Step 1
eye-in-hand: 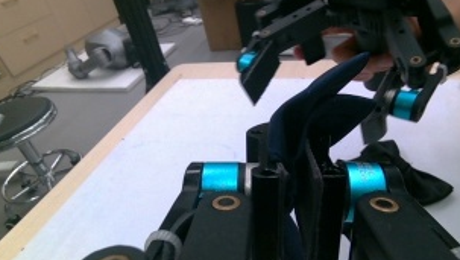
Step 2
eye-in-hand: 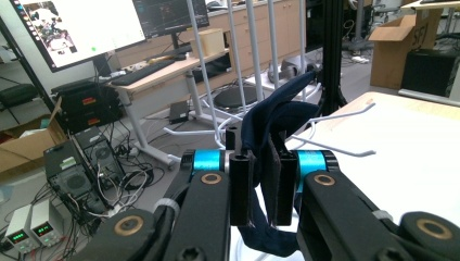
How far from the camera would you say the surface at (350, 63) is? 2.86 meters
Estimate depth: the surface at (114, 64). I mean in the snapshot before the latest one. 2.40 meters
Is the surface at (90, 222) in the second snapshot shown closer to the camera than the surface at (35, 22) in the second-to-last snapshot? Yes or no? yes
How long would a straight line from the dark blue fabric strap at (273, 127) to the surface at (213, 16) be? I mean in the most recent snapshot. 2.76 meters
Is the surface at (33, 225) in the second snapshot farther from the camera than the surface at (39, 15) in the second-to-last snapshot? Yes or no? no
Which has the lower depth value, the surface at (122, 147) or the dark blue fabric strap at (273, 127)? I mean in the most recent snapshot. the dark blue fabric strap at (273, 127)
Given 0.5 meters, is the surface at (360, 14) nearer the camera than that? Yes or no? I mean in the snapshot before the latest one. yes
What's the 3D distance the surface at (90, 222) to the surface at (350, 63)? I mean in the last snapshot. 3.04 meters
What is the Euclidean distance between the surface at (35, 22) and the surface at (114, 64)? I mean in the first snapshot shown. 0.86 meters
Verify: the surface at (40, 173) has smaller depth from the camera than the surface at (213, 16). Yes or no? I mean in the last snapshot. yes
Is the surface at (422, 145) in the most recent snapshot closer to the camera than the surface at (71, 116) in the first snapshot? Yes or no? yes
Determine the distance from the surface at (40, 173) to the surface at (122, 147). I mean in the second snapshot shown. 0.71 meters
